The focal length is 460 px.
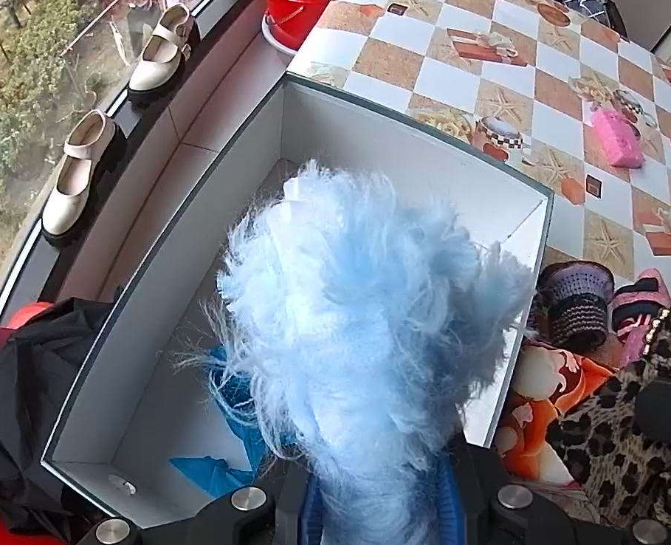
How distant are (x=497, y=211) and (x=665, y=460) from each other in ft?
0.802

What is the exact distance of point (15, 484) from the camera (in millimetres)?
387

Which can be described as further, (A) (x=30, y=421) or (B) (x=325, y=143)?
(A) (x=30, y=421)

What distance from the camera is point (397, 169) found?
0.333 m

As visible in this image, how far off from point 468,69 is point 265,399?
0.476 m

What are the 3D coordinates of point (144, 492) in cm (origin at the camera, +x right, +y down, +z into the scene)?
(-12.5, 13.6, 24.6)

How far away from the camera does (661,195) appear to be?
42.6 centimetres

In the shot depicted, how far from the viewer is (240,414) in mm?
259

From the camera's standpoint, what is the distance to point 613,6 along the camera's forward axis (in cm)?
83.1

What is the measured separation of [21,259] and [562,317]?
0.845 meters

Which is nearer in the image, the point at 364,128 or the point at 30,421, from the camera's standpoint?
the point at 364,128

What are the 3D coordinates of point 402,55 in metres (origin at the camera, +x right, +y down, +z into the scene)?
(0.068, -0.238, 0.451)

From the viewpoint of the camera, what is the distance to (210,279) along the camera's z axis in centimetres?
32.8

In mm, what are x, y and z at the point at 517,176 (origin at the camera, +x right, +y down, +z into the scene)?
(121, -66, 284)

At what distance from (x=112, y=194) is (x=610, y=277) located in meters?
0.846

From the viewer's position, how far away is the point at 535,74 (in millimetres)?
471

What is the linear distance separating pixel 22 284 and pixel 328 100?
68.3cm

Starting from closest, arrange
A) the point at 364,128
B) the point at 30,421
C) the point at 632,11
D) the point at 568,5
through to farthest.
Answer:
the point at 364,128 → the point at 30,421 → the point at 568,5 → the point at 632,11

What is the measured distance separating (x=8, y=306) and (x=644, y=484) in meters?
0.877

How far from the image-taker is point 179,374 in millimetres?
298

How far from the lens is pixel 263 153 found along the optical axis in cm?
33.3

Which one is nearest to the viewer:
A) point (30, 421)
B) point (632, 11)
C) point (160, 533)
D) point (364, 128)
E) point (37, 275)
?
point (160, 533)

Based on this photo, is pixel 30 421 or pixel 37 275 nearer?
pixel 30 421
